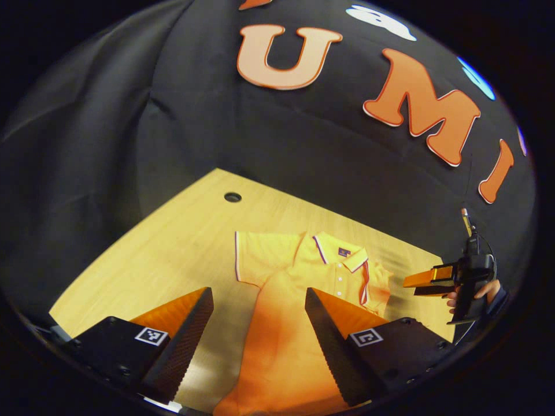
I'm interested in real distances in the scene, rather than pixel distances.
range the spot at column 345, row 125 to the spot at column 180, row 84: 56.8 centimeters
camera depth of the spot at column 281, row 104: 48.6 centimeters
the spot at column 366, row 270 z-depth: 43.1 centimeters
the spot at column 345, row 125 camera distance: 47.0 centimeters
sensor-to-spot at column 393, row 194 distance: 55.2 centimeters
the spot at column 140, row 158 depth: 52.6 centimeters
